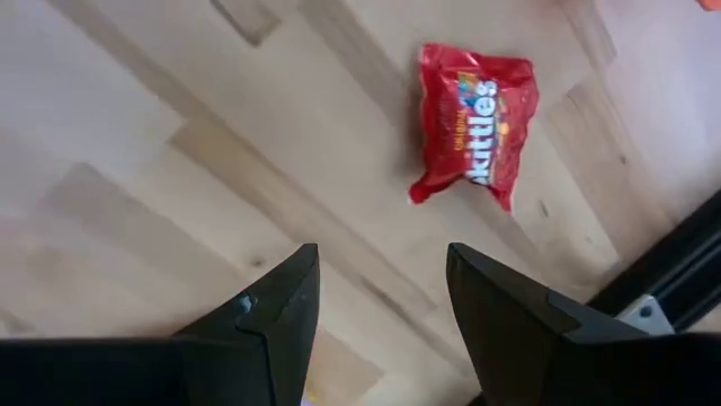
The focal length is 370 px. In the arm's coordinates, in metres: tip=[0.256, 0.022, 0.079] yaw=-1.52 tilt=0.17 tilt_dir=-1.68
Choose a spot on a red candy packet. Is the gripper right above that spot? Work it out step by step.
Red candy packet: pixel (479, 103)
Going straight down, the gripper lands at: (350, 172)
Offset right in the image ~ 0.062 m
Offset up in the image ~ 0.035 m
Image right, in the arm's axes = (cos(yaw), sin(yaw)) = (cos(-1.52), sin(-1.52)) = (0.051, -0.999)
Image up, in the arm's axes = (-sin(yaw), cos(yaw)) = (0.999, 0.051)
Move = offset right * image right + offset up * image up = 0.062 * (0.051, -0.999) + 0.035 * (0.999, 0.051) = (0.038, -0.060) m
New position = tip + move = (0.256, 0.022) + (0.038, -0.060) = (0.294, -0.038) m
Length of the move = sqrt(0.038**2 + (-0.060)**2) = 0.071 m
Lined up (within 0.02 m)? 0.071 >= 0.02, so no
